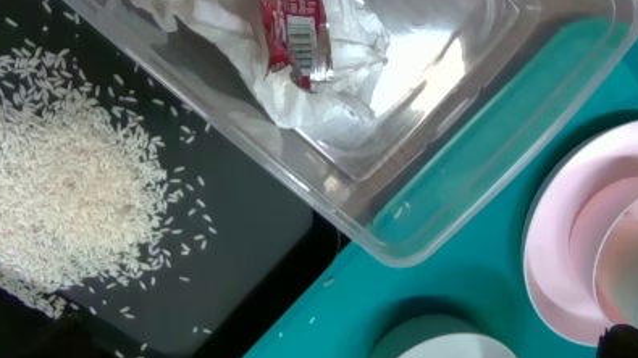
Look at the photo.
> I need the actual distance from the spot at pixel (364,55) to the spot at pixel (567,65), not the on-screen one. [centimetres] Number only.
11.7
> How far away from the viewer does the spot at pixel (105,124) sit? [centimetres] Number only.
31.9
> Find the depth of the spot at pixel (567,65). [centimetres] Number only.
28.8
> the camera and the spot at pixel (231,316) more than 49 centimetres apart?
No.
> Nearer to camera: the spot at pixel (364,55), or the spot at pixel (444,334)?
spot at pixel (364,55)
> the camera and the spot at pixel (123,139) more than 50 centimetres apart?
No.
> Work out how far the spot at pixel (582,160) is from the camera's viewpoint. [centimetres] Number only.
36.4
